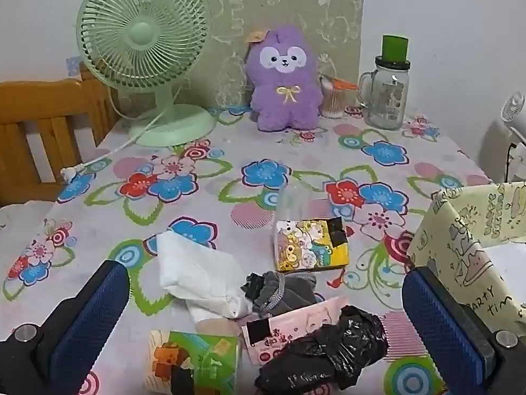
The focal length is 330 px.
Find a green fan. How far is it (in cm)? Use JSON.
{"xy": [142, 25], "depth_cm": 42.6}
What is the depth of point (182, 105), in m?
0.686
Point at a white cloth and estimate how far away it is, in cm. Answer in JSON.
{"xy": [202, 275], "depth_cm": 26.3}
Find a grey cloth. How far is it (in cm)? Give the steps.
Pixel: (273, 294)
Endpoints: (246, 297), (315, 286)
Span in pixels = sqrt((315 - 246)^2 + (297 - 286)^2) = 70 px
Physical span ≈ 6.1 cm
Depth = focal length * physical span / span in pixels = 330 * 6.1 / 70 = 28.8 cm
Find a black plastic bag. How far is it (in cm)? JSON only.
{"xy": [336, 352], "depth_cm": 21.1}
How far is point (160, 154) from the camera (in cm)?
55.3
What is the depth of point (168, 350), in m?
0.217
